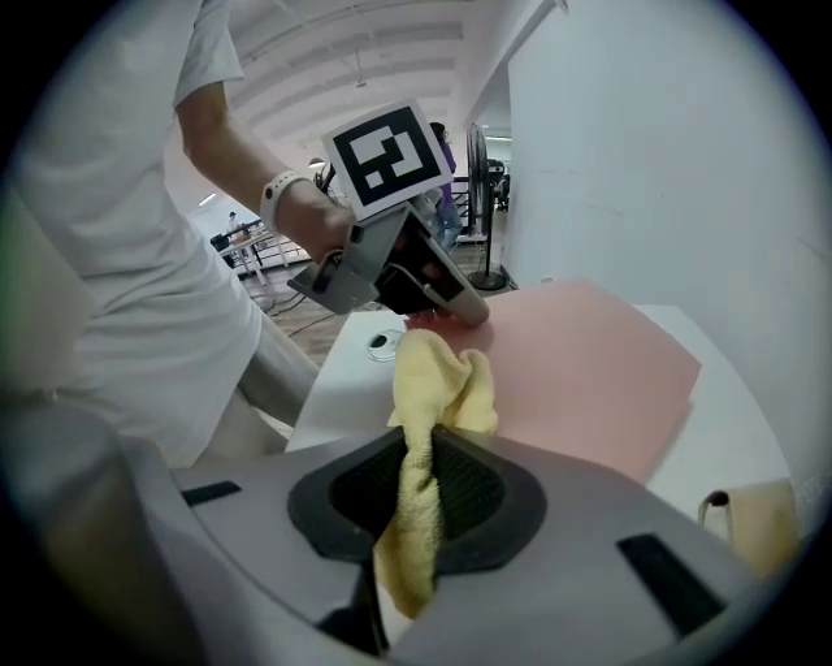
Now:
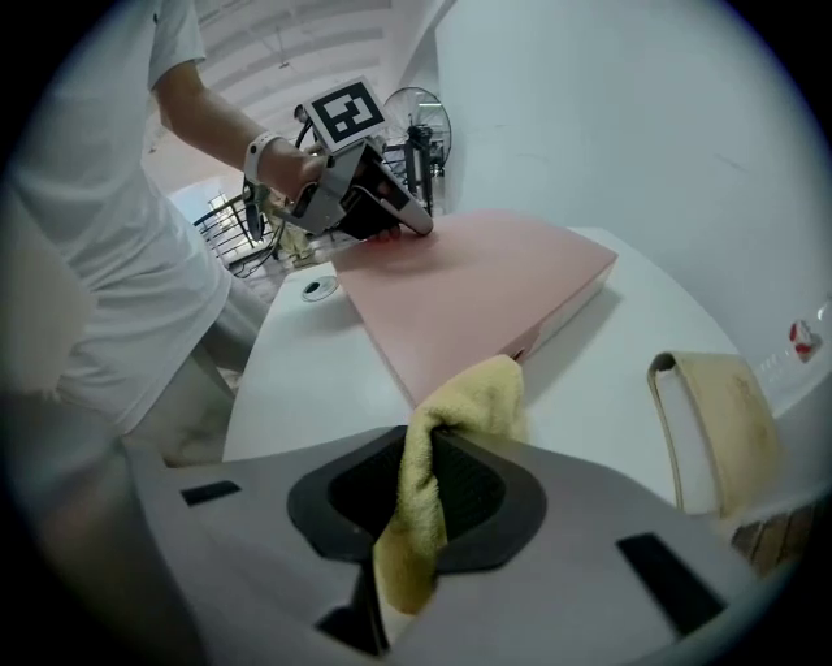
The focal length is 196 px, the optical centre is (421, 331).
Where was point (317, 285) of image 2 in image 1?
[384, 340]
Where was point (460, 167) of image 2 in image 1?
[525, 206]
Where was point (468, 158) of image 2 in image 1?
[535, 200]
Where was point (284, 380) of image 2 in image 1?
hidden
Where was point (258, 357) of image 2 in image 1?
[310, 414]
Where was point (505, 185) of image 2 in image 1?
[572, 235]
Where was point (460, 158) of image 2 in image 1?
[525, 197]
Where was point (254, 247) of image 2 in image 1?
hidden
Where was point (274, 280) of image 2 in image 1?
hidden
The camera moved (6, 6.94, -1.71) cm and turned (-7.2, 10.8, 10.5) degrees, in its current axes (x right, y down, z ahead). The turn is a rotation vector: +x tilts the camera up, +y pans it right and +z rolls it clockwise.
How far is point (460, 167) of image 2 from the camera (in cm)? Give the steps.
Same point in image 1: (525, 206)
Lens distortion: too large to triangulate
Estimated depth ≈ 133.2 cm
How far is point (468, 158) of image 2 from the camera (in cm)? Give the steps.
Same point in image 1: (535, 200)
Lens distortion: too large to triangulate
Estimated depth ≈ 116.1 cm
